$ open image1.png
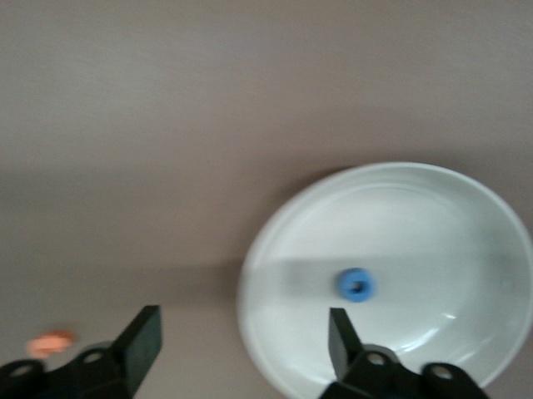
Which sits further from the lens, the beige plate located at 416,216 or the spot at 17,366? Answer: beige plate located at 416,216
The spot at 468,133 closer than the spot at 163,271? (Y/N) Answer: Y
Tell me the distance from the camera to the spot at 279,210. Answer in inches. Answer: 8.1
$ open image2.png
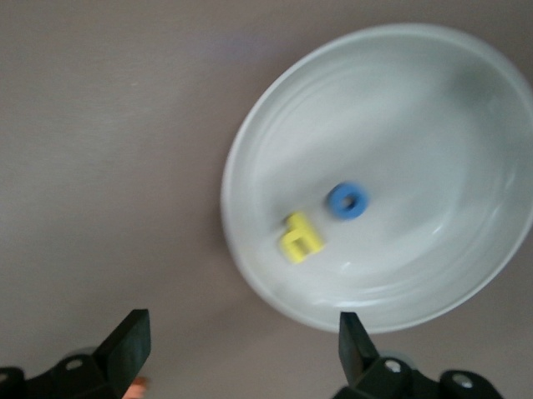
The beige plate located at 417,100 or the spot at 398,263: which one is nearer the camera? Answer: beige plate located at 417,100
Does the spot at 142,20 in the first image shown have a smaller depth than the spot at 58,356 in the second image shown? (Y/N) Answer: Y
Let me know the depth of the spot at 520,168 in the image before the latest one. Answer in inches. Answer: 8.4
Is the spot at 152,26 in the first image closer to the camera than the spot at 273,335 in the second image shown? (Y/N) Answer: Y
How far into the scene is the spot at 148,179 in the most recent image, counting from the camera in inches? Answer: 8.7
